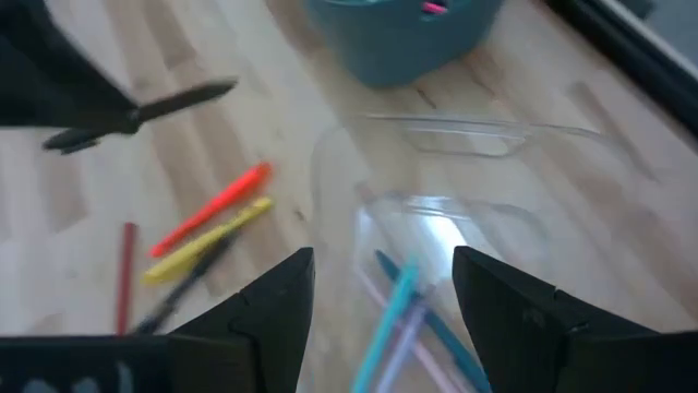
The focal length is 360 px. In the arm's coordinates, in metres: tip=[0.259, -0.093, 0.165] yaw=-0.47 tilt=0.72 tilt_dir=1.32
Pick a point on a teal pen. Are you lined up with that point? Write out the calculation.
Teal pen: at (389, 311)
Spot straight below the gripper: (404, 295)
Gap right in the image ≈ -0.011 m
Gap up in the image ≈ -0.011 m
Image right, in the arm's axes = (cos(yaw), sin(yaw)) = (cos(-0.47), sin(-0.47)) = (0.892, -0.453)
Image up, in the arm's axes = (-sin(yaw), cos(yaw)) = (0.453, 0.892)
Move = gap right · image right + gap up · image up = -0.011 · (0.892, -0.453) + (-0.011) · (0.453, 0.892) = (-0.015, -0.005) m
Target = tip + move = (0.259, -0.093) + (-0.015, -0.005) = (0.244, -0.098) m
Length of the move = √((-0.015)² + (-0.005)²) = 0.016 m
Lined up (within 0.02 m)? 0.016 < 0.02, so yes
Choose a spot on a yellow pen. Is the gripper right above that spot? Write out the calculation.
Yellow pen: at (208, 242)
Spot straight below the gripper: (404, 295)
Gap right in the image ≈ -0.170 m
Gap up in the image ≈ 0.047 m
Image right, in the arm's axes = (cos(yaw), sin(yaw)) = (cos(-0.47), sin(-0.47)) = (0.892, -0.453)
Image up, in the arm's axes = (-sin(yaw), cos(yaw)) = (0.453, 0.892)
Move = gap right · image right + gap up · image up = -0.170 · (0.892, -0.453) + 0.047 · (0.453, 0.892) = (-0.130, 0.119) m
Target = tip + move = (0.259, -0.093) + (-0.130, 0.119) = (0.129, 0.026) m
Length of the move = √((-0.130)² + 0.119²) = 0.176 m
Lined up (within 0.02 m)? 0.176 ≥ 0.02, so no
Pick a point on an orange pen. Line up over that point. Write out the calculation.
Orange pen: at (213, 207)
Spot straight below the gripper: (404, 295)
Gap right in the image ≈ -0.170 m
Gap up in the image ≈ 0.079 m
Image right, in the arm's axes = (cos(yaw), sin(yaw)) = (cos(-0.47), sin(-0.47)) = (0.892, -0.453)
Image up, in the arm's axes = (-sin(yaw), cos(yaw)) = (0.453, 0.892)
Move = gap right · image right + gap up · image up = -0.170 · (0.892, -0.453) + 0.079 · (0.453, 0.892) = (-0.116, 0.147) m
Target = tip + move = (0.259, -0.093) + (-0.116, 0.147) = (0.143, 0.054) m
Length of the move = √((-0.116)² + 0.147²) = 0.187 m
Lined up before the move (within 0.02 m)? 0.187 ≥ 0.02, so no
